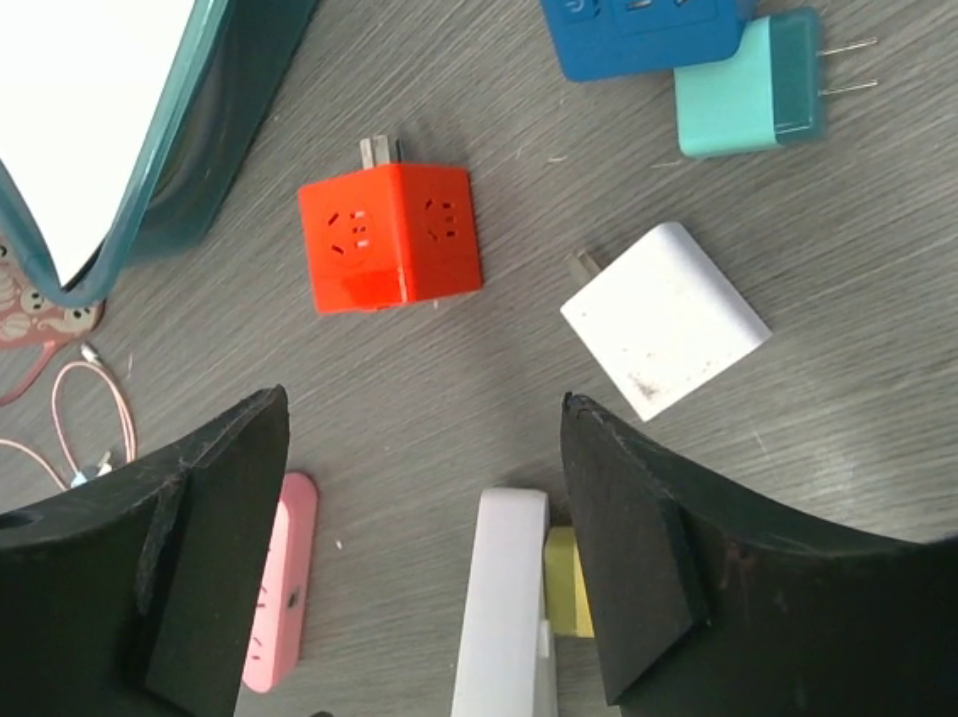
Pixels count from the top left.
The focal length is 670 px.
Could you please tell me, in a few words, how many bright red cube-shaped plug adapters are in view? Just one
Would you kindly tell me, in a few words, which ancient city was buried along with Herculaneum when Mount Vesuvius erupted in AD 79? The city of Pompeii
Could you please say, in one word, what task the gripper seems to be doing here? Grasping
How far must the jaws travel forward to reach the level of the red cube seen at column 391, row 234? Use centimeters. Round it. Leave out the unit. 12
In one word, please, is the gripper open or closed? Open
